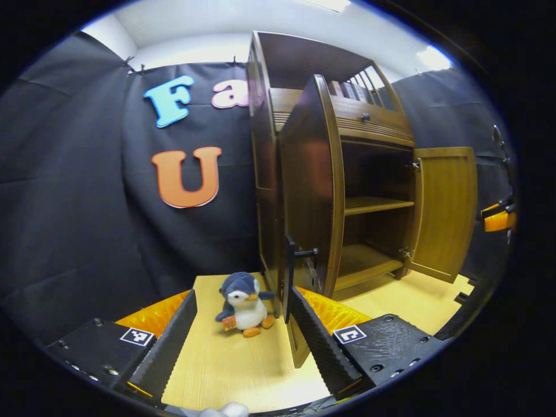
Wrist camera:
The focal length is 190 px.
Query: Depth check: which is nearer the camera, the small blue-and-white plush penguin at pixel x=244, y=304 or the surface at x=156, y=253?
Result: The small blue-and-white plush penguin at pixel x=244, y=304
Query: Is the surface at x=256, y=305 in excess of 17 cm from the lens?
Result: Yes
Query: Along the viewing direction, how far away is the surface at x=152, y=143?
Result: About 62.9 cm
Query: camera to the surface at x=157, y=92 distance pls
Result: About 58.1 cm
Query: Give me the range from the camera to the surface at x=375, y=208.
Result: About 48.8 cm
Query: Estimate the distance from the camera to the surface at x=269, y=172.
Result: About 44.8 cm
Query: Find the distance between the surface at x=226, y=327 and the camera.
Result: About 36.3 cm
